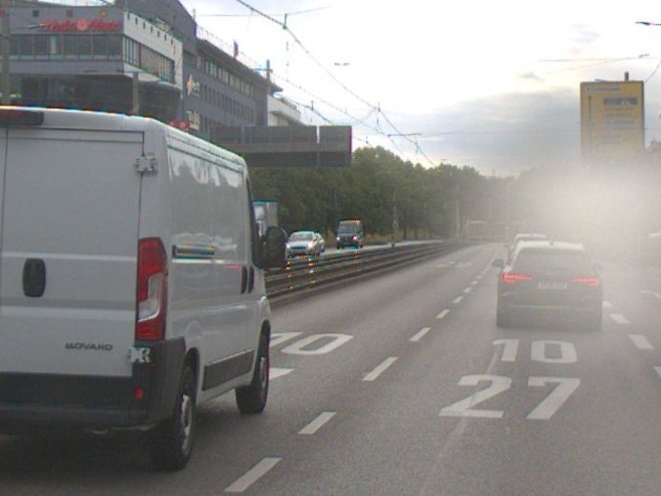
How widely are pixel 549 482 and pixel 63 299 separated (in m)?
3.41

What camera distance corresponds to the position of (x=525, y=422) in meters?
14.2

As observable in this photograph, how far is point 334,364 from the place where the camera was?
63.3ft

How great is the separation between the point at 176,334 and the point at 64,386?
2.95 ft

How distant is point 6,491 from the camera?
32.9ft

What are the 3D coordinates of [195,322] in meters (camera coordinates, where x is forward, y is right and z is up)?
(10.88, -0.88, -0.47)

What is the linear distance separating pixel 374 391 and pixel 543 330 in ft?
33.8

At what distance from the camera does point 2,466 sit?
11.0 meters

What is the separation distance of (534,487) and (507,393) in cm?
590

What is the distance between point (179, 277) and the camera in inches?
392

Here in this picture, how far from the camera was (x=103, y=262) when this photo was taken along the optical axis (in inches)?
371

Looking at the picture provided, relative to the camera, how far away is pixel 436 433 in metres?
13.2

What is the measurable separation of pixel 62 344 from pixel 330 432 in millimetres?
3999

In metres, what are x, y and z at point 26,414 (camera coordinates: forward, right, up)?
(9.41, -1.71, -0.90)

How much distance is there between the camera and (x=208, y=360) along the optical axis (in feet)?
37.0

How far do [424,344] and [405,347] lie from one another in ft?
2.00

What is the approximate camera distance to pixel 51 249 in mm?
9461

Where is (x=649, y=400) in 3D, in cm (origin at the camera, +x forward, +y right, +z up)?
(1591, 316, -145)
